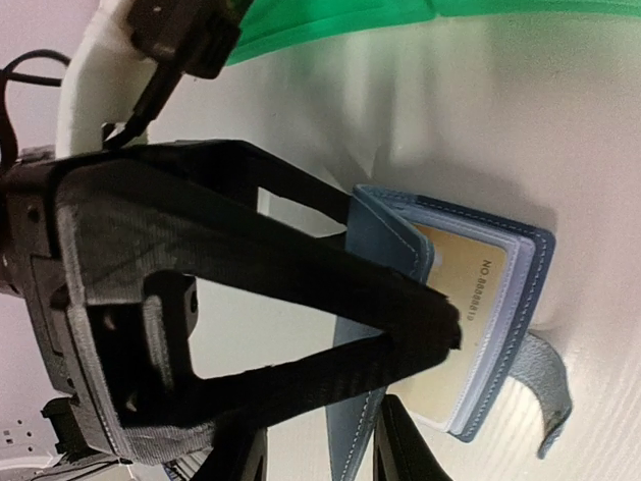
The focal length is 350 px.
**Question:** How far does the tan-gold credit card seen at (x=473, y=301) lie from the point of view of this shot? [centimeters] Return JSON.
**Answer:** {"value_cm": 12.5}

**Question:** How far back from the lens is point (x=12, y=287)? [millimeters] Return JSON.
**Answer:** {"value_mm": 88}

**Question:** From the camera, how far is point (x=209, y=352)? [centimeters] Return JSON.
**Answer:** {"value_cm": 27.4}

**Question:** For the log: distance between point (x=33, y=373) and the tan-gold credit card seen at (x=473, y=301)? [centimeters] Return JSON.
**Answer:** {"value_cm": 67.4}

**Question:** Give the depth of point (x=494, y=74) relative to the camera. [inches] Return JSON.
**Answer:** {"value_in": 4.5}

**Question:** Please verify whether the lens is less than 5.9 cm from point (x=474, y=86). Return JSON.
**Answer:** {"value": false}

